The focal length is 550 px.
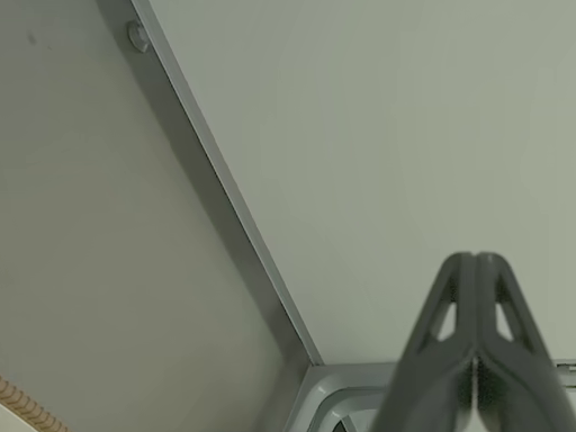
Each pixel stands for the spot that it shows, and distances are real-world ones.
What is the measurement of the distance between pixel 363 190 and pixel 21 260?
0.37 m

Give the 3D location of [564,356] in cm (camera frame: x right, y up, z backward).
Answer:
(40.5, -20.7, -73.6)

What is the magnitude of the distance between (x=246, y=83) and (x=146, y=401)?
40.0 cm

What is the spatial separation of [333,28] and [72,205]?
1.127 feet

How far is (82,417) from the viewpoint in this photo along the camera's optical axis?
0.64 m

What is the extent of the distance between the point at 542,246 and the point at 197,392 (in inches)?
20.28

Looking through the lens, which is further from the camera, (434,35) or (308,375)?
(308,375)

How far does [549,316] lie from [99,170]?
1.975 ft

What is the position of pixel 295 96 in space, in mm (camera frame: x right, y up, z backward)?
(12, 138, -676)

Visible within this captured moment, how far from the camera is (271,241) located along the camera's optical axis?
792mm

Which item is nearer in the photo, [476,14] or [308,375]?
[476,14]

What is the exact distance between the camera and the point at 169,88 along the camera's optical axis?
2.415ft

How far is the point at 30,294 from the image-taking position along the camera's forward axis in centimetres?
62.5

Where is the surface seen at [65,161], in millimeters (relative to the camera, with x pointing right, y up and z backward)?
(-231, 56, -694)

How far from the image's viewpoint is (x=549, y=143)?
596mm

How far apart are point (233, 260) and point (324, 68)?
1.144ft

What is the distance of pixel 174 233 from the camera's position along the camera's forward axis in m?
0.83

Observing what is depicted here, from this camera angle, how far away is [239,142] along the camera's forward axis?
0.73 meters

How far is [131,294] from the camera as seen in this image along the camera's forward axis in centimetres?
73.6

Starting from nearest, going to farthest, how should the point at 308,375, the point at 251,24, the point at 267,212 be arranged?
the point at 251,24 → the point at 267,212 → the point at 308,375

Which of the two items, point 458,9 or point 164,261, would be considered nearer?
point 458,9

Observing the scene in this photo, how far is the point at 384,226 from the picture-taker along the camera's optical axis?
0.72 metres

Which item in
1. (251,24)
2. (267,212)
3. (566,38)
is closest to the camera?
(566,38)
